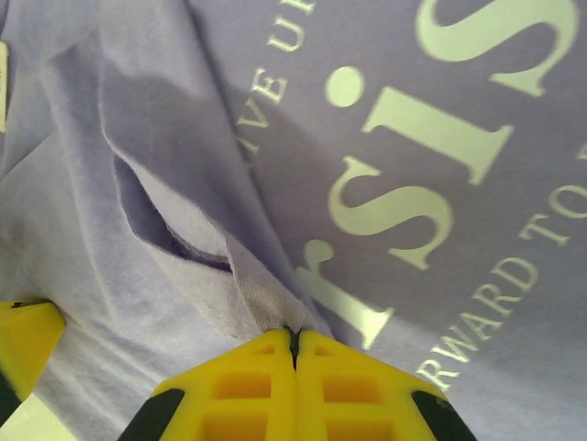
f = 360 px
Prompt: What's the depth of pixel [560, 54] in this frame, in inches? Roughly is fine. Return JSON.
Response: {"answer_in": 3}

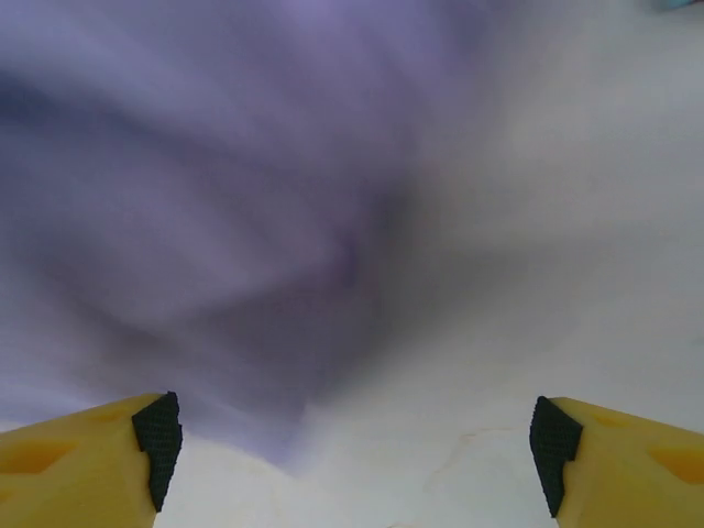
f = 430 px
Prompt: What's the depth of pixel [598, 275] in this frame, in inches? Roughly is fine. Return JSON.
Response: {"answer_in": 8}

